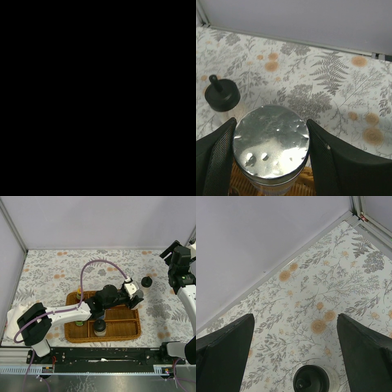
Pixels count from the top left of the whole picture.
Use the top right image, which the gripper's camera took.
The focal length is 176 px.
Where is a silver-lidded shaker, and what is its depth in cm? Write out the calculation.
Pixel: (271, 143)
Edges: (248, 179), (295, 112)
Size in the image = √((295 - 248)² + (179 - 112)²) = 82 px
True size ≈ 5.6 cm
Depth = focal length × true size / size in the image = 176 × 5.6 / 82 = 12.0 cm
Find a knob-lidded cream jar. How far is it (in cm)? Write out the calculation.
Pixel: (222, 94)
Edges: (210, 105), (238, 90)
Size in the image = √((238 - 210)² + (105 - 90)²) = 32 px
True size ≈ 5.7 cm
Depth = focal length × true size / size in the image = 176 × 5.7 / 32 = 31.4 cm
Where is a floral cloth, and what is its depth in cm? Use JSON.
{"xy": [330, 94], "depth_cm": 42.4}
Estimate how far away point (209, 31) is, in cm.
63.5
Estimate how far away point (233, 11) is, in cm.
63.6
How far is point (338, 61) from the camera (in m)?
0.48
